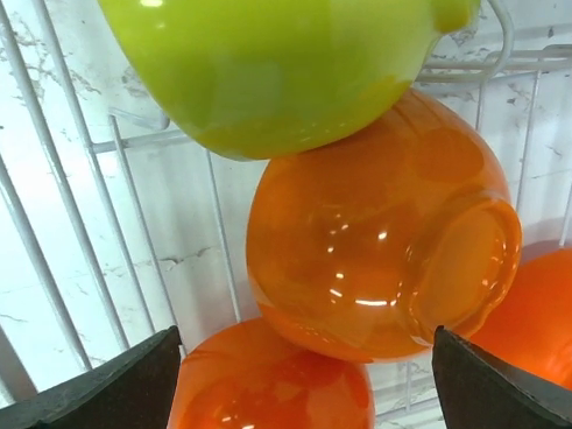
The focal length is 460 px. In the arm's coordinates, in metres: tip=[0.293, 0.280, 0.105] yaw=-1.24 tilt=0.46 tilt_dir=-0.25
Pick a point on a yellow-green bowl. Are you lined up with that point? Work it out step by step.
Yellow-green bowl: pixel (259, 77)
Going straight down, the gripper lands at: (289, 311)
Gap right in the picture ~ -0.014 m
Gap up in the picture ~ 0.081 m
Picture right, in the arm's axes = (cos(yaw), sin(yaw)) = (cos(-1.24), sin(-1.24)) = (0.325, -0.946)
Picture up, in the arm's axes = (-sin(yaw), cos(yaw)) = (0.946, 0.325)
Move = gap right * picture right + gap up * picture up = -0.014 * (0.325, -0.946) + 0.081 * (0.946, 0.325) = (0.072, 0.040) m
Target = tip + move = (0.293, 0.280) + (0.072, 0.040) = (0.365, 0.320) m
Length of the move = sqrt(0.072**2 + 0.040**2) = 0.082 m
Lined up (within 0.02 m)? 0.082 >= 0.02, so no
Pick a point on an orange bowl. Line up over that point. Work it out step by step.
Orange bowl: pixel (570, 324)
Going straight down, the gripper lands at: (289, 311)
Gap right in the picture ~ 0.149 m
Gap up in the picture ~ -0.042 m
Picture right, in the arm's axes = (cos(yaw), sin(yaw)) = (cos(-1.24), sin(-1.24)) = (0.325, -0.946)
Picture up, in the arm's axes = (-sin(yaw), cos(yaw)) = (0.946, 0.325)
Move = gap right * picture right + gap up * picture up = 0.149 * (0.325, -0.946) + (-0.042) * (0.946, 0.325) = (0.009, -0.155) m
Target = tip + move = (0.293, 0.280) + (0.009, -0.155) = (0.302, 0.125) m
Length of the move = sqrt(0.009**2 + (-0.155)**2) = 0.155 m
Already lined up (within 0.02 m)? 0.155 >= 0.02, so no
